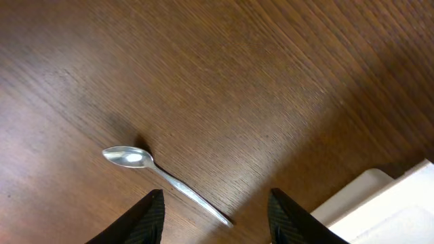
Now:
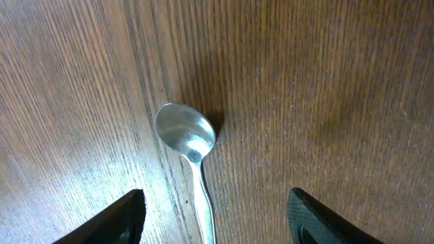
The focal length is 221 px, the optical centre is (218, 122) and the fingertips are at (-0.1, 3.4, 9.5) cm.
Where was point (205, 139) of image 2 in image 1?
[142, 155]
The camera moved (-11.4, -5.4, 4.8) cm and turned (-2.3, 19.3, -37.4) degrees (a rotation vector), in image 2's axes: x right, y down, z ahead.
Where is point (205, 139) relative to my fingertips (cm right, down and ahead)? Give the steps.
In image 1: (142, 155)
Lens distortion: small
Without the rotation = (142, 155) rotated by (2.3, -19.3, 37.4) degrees = (47, 62)
Disparity in x = 47 - 205 = -158 px
Pixels from centre = 47 - 218 = -171 px
Depth = (focal length * move right - pixels from centre * move ahead) / disparity = (221 * (-11.4) - (-171) * 4.8) / (-158) = (-2519.4 - (-820.8)) / (-158) = -1698.6 / (-158) = 10.8 cm
Right of the camera = (x - centre x) * depth / focal length = (205 - 218) * 10.8 / 221 = -0.6 cm
Down from the camera = (y - centre y) * depth / focal length = (139 - 122) * 10.8 / 221 = 0.8 cm
From the fingertips = (right, down, depth) - fingertips = (-0.6, 0.8, 10.8) - (-0.1, 3.4, 9.5) = (-0.5, -2.6, 1.3) cm
Between the fingers? no
